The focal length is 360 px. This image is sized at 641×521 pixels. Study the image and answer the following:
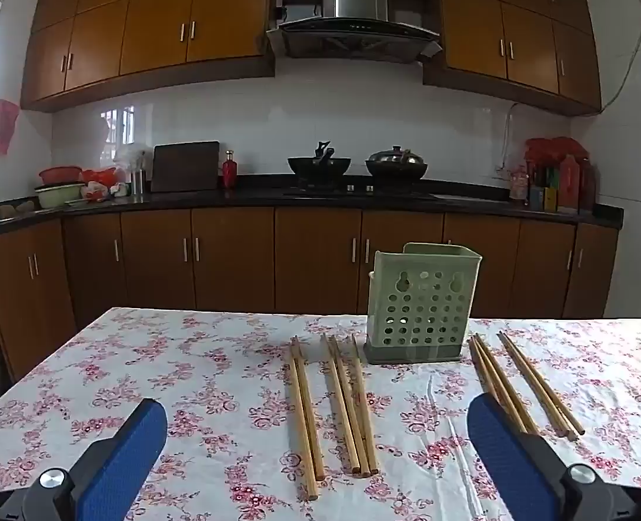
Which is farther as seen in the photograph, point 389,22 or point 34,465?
point 389,22

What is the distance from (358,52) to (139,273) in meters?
1.639

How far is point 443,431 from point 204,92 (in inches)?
85.77

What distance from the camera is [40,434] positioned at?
24.2cm

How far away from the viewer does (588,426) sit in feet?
0.923

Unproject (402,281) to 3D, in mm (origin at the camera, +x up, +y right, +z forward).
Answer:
(-24, 94, 408)

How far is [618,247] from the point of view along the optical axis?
1570mm

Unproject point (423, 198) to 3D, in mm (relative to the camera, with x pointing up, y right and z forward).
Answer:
(302, 487, 1673)

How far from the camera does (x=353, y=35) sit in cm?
154.6

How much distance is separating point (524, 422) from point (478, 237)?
1.406 m

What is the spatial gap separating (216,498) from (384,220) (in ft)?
4.687

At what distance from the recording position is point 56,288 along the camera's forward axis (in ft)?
4.837

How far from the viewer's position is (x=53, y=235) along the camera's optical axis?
57.61 inches

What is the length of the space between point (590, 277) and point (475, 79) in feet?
4.132

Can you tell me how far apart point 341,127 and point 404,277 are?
177.9 cm

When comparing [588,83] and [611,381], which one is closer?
[611,381]

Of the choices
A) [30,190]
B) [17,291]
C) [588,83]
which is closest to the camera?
[17,291]

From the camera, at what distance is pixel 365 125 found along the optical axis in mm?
2000

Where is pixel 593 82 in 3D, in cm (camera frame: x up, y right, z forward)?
(115.9, 167.1, 156.5)

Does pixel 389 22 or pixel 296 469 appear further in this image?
pixel 389 22

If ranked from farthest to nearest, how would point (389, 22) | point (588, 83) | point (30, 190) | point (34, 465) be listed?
point (30, 190) > point (588, 83) > point (389, 22) > point (34, 465)

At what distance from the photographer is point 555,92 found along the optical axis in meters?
1.599

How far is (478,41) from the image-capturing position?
1547 millimetres
